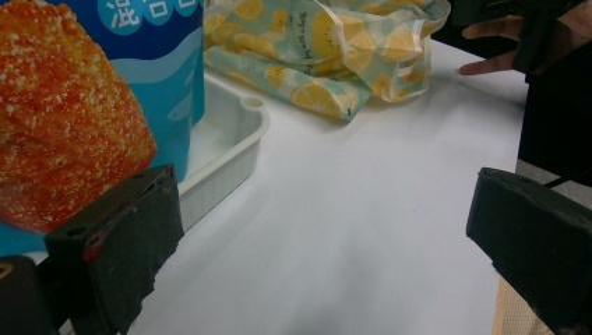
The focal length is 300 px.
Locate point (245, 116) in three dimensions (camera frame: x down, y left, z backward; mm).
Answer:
(-33, 33, -194)

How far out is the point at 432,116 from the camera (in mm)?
296

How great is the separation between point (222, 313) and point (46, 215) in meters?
0.08

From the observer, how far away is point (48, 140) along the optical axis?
0.10m

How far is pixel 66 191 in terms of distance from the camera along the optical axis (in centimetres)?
11.4

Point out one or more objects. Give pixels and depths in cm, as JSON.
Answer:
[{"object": "pouch", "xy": [77, 105], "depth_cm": 10.2}]

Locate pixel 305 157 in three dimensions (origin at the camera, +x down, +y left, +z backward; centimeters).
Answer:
(-0.8, -0.6, -22.0)

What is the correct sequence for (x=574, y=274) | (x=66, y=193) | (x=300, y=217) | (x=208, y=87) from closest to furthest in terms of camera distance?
(x=574, y=274) → (x=66, y=193) → (x=300, y=217) → (x=208, y=87)

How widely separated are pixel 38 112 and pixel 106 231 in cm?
6.1

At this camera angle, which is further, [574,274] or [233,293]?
[233,293]

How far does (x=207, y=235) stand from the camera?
0.16 m

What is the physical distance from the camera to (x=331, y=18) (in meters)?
0.22

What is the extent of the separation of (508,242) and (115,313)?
3.68 inches

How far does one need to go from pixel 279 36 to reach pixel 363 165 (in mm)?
139

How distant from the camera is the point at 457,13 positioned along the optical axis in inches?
9.35

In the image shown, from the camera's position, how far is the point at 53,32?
0.292 ft

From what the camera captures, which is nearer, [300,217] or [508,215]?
[508,215]

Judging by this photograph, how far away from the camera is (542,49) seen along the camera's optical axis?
290 millimetres
